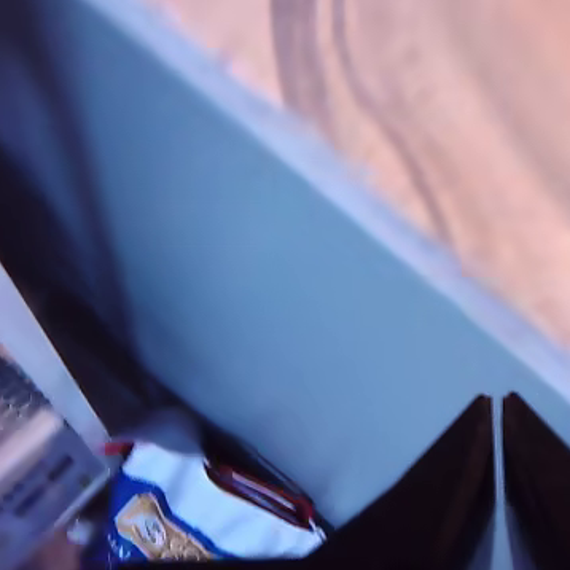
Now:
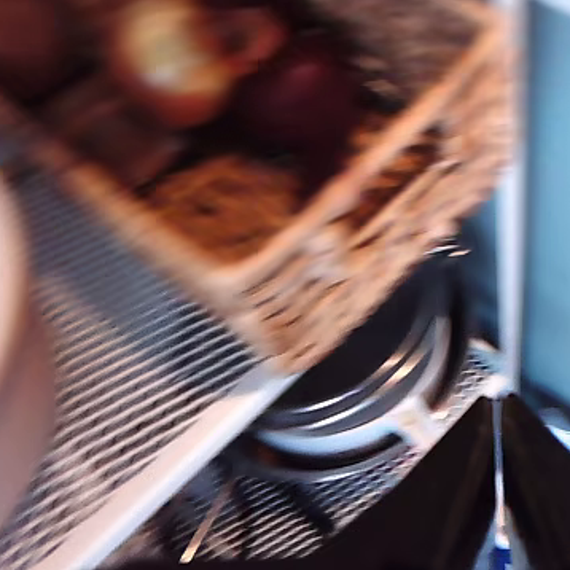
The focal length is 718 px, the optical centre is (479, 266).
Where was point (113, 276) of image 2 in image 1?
out of view
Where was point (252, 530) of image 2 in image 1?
out of view
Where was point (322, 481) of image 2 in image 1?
out of view
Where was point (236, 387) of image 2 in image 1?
out of view
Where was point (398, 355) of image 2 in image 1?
out of view
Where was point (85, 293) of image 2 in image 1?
out of view
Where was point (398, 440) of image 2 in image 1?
out of view
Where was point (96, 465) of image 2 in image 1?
out of view
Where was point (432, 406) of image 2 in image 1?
out of view
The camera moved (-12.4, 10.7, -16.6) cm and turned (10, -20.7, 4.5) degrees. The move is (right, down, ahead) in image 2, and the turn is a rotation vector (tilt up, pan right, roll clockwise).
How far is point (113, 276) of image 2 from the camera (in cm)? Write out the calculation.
Same point in image 1: out of view, so can't triangulate
Depth ≈ 40.7 cm
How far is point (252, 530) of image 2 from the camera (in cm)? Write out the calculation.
Same point in image 1: out of view, so can't triangulate
Depth ≈ 62.7 cm
